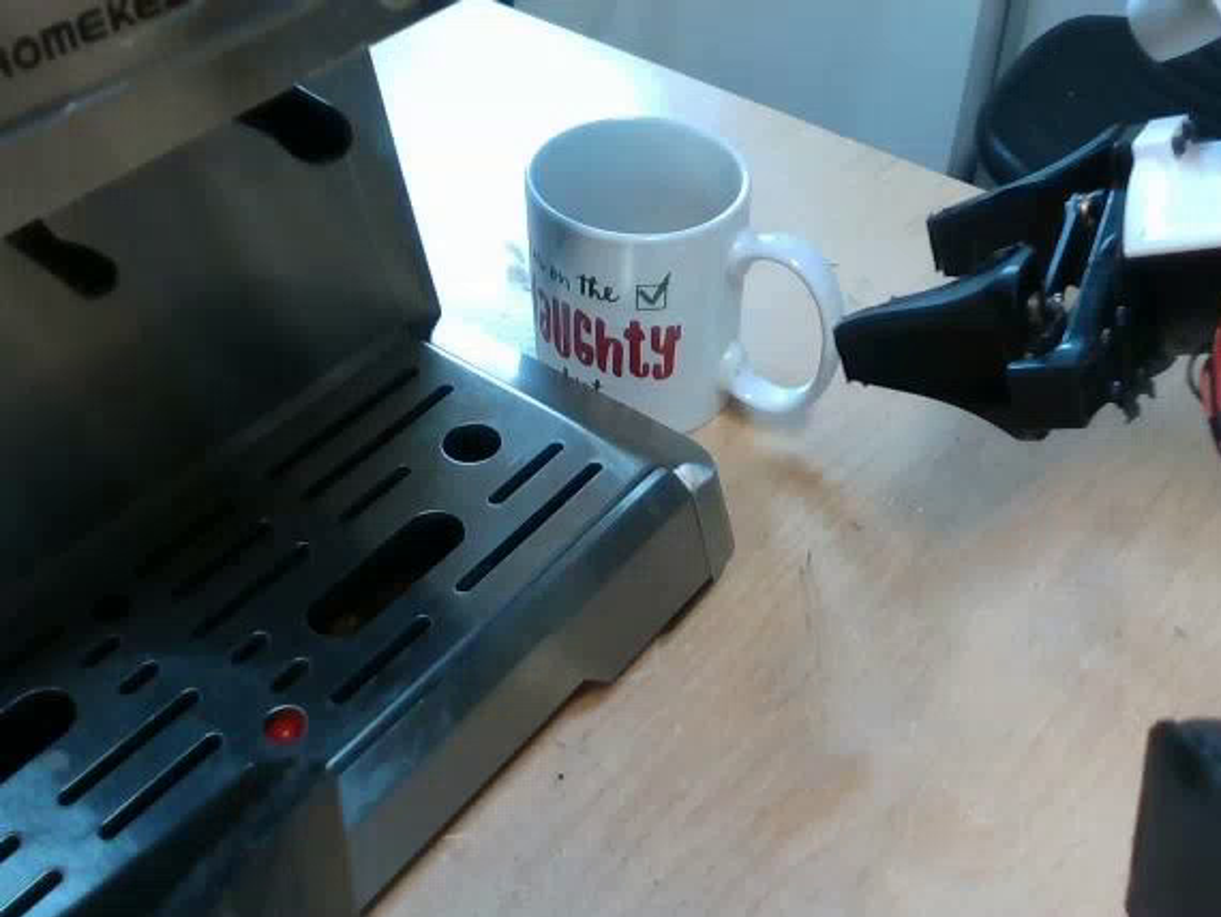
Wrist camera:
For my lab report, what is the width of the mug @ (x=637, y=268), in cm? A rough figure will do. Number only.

11

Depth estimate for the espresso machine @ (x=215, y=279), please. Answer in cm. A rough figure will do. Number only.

37

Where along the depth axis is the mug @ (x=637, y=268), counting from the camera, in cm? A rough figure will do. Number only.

44

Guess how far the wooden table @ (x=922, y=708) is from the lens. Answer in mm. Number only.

424

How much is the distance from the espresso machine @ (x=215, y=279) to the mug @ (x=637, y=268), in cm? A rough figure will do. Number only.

14

